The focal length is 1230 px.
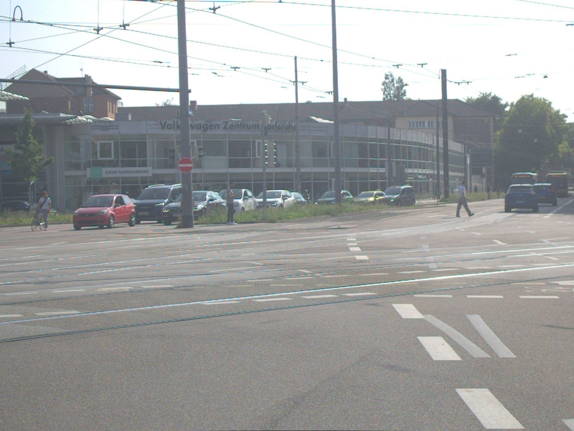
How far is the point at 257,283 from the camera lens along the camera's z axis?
1870cm

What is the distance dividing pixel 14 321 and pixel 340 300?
4190 millimetres

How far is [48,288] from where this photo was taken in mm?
18804

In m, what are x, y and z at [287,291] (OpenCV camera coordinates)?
(0.00, 1.07, 17.58)

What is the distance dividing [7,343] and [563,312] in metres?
6.63

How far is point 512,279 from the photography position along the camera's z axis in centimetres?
1881

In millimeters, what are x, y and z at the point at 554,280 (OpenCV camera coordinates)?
(4060, 976, 18652)

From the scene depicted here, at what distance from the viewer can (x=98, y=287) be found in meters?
18.7

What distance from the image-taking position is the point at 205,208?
5387 cm

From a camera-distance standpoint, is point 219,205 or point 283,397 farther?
point 219,205

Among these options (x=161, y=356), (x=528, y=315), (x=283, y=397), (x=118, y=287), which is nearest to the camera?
(x=283, y=397)

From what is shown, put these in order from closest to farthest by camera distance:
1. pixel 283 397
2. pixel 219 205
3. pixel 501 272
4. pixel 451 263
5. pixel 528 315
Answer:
pixel 283 397 < pixel 528 315 < pixel 501 272 < pixel 451 263 < pixel 219 205

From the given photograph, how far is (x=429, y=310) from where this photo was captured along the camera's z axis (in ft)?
48.2

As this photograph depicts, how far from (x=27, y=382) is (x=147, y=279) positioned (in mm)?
10488

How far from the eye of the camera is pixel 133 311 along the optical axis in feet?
49.2

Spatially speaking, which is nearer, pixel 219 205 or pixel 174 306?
pixel 174 306

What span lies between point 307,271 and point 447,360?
10.4 meters

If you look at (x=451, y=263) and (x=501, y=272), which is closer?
(x=501, y=272)

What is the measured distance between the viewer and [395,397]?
9.16 meters

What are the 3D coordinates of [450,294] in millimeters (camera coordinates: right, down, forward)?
(2199, 1057, 16525)

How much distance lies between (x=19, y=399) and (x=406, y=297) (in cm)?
792

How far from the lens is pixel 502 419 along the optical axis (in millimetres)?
8308

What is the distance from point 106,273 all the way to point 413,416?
14491 mm
